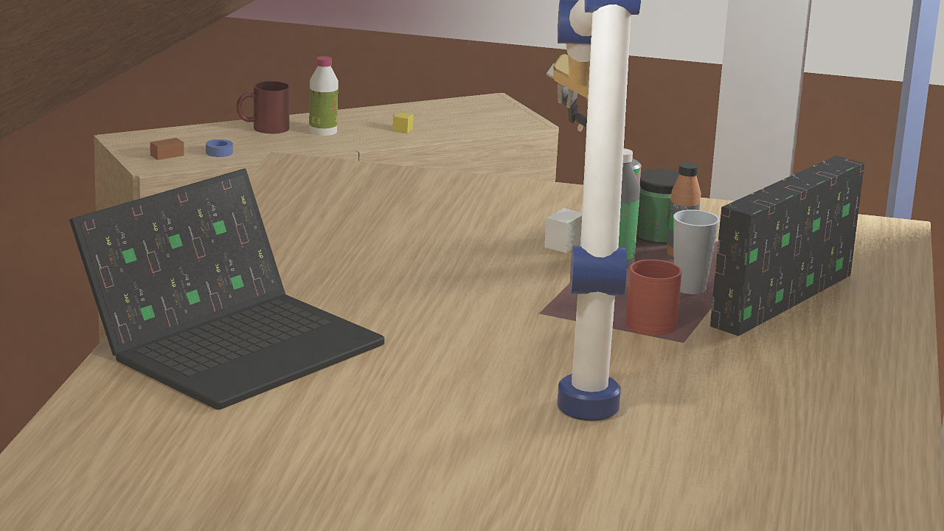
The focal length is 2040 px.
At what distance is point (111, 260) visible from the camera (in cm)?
277.0

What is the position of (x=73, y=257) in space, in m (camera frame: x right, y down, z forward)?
(-1.081, -0.021, 5.538)

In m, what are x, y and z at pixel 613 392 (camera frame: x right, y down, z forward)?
(0.183, 0.165, 2.653)

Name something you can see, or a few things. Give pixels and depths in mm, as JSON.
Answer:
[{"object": "mug", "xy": [653, 297], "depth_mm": 2894}, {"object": "box", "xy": [785, 243], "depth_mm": 2964}]

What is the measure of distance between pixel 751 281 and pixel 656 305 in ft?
0.47

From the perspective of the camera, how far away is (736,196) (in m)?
4.78

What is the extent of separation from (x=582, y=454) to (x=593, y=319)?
0.579 feet

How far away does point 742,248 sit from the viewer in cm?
288.3

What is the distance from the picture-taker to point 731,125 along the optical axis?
15.485 feet

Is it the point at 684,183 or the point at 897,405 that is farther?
the point at 684,183

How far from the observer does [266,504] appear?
240.5cm

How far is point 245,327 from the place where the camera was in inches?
112.11

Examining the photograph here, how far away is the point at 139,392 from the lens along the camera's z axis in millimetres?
2669

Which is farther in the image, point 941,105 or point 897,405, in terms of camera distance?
point 941,105

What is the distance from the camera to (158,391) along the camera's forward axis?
2675 mm

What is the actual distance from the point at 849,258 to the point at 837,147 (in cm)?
365.2

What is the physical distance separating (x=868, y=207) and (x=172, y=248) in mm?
3729

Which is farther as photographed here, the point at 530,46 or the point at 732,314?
the point at 530,46
